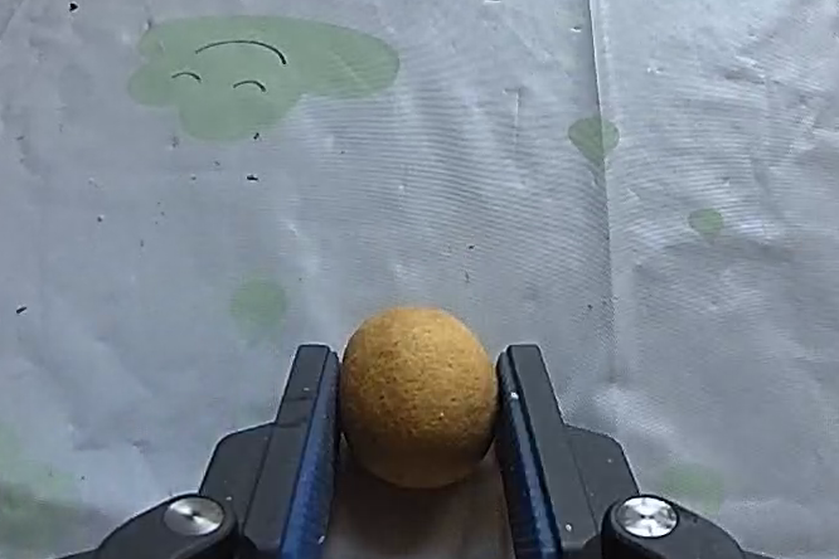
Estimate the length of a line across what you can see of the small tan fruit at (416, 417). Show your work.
Actual size ≈ 2.8 cm
Opposite edges: (410, 490), (425, 308)
Apparent size = sqrt((425 - 410)^2 + (490 - 308)^2) = 183 px
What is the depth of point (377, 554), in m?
0.108
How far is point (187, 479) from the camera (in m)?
0.118
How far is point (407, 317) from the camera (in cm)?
11.7
